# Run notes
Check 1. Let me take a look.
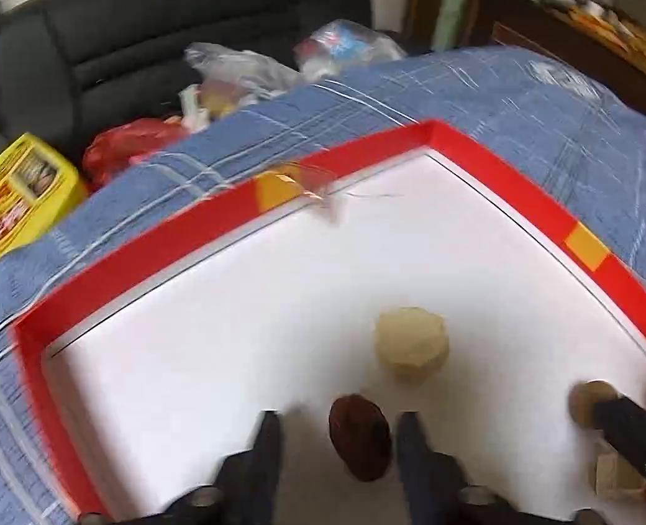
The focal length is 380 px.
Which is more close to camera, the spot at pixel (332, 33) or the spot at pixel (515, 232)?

the spot at pixel (515, 232)

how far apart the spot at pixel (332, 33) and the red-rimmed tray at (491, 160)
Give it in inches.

28.8 inches

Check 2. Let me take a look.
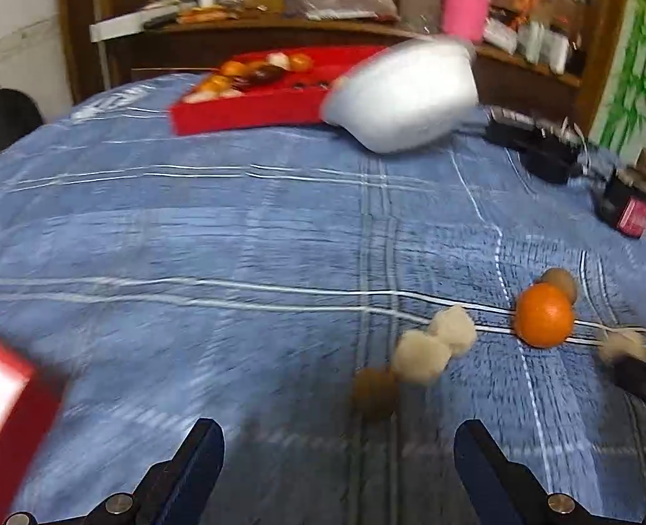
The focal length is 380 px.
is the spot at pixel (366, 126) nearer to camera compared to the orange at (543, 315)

no

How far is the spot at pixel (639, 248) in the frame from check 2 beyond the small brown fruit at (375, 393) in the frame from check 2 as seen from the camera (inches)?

4.9 inches

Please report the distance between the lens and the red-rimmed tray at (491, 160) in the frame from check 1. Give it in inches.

8.4 inches

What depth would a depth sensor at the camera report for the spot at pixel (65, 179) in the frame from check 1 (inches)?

19.5 inches

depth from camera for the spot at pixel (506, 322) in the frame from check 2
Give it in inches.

7.6 inches

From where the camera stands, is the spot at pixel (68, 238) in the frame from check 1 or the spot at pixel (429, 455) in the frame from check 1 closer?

the spot at pixel (429, 455) in the frame from check 1

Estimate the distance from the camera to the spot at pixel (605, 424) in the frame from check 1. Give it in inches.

4.3 inches

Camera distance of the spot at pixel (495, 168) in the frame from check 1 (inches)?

8.4 inches

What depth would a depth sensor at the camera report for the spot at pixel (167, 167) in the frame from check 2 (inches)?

12.3 inches

